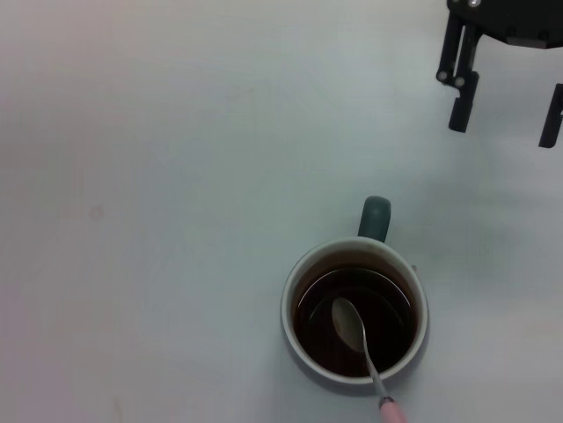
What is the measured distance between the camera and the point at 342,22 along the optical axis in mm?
450

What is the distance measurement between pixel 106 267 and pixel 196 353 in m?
0.100

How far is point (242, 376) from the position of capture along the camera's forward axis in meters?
0.377

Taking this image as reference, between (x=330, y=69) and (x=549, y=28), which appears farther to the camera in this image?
(x=330, y=69)

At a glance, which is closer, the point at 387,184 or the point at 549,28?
the point at 549,28

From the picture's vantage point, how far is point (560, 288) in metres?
0.362

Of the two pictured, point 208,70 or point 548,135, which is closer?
point 548,135

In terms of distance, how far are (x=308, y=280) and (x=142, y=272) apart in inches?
5.65

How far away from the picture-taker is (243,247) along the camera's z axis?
405 millimetres

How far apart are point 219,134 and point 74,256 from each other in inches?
5.88

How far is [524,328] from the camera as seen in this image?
14.08 inches

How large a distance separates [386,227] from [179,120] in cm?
19.9

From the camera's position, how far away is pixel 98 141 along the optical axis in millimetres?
451

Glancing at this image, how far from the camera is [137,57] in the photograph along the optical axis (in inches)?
18.54

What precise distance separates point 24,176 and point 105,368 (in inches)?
6.99

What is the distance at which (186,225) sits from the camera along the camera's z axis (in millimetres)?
417

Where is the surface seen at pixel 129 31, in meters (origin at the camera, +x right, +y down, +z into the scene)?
(-0.130, -0.162, 0.481)

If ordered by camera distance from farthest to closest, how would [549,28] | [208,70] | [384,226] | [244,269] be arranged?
[208,70]
[244,269]
[384,226]
[549,28]

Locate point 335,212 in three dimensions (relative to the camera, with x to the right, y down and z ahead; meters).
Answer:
(0.045, -0.001, 0.401)

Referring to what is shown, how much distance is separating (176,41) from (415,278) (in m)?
0.303

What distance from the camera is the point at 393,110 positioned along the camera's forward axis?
1.375 feet

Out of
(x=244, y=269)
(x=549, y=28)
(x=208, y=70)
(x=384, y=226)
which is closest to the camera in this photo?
(x=549, y=28)

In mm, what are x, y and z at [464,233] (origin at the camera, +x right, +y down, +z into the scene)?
(134, 14, 382)
